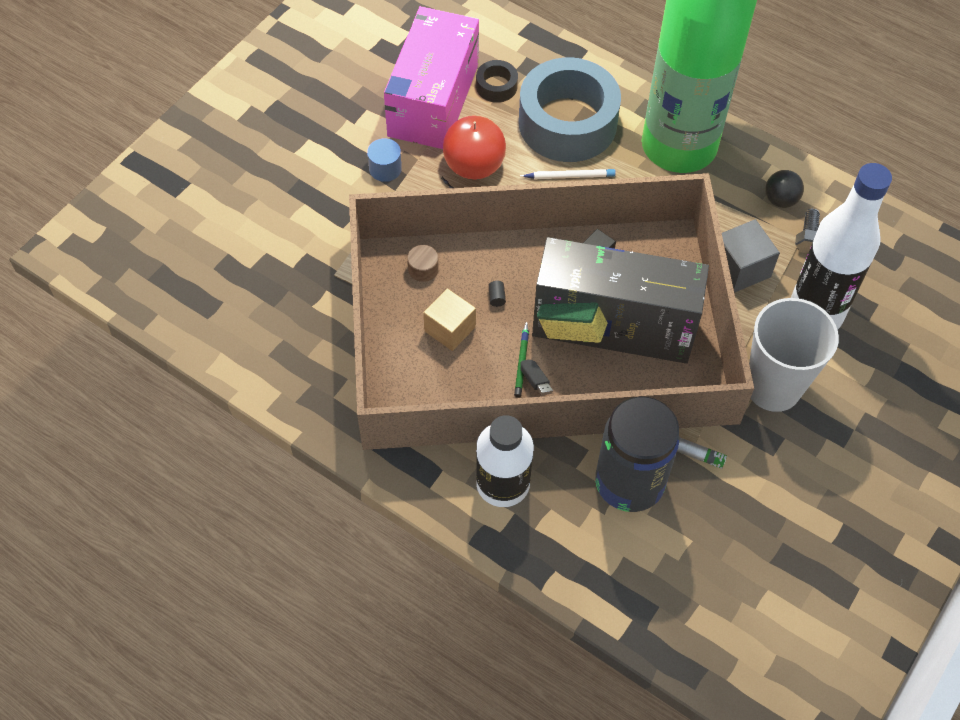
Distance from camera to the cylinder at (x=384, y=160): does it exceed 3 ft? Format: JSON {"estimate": true}
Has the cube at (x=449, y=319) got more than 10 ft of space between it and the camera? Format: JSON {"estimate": false}
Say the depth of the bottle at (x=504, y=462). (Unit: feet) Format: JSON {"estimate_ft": 4}
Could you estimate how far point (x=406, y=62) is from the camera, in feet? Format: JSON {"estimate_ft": 5}
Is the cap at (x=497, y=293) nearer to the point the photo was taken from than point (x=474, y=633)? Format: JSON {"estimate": true}
